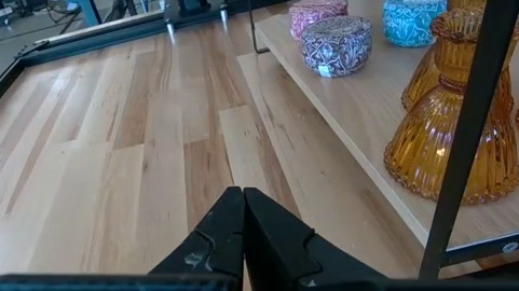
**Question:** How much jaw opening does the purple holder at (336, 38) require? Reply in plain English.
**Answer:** The purple holder at (336, 38): about 0.060 m.

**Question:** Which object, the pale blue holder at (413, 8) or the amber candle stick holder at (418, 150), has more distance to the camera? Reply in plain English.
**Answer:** The more distant is the pale blue holder.

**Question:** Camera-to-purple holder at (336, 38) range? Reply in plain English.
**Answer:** I'd estimate 0.308 m.

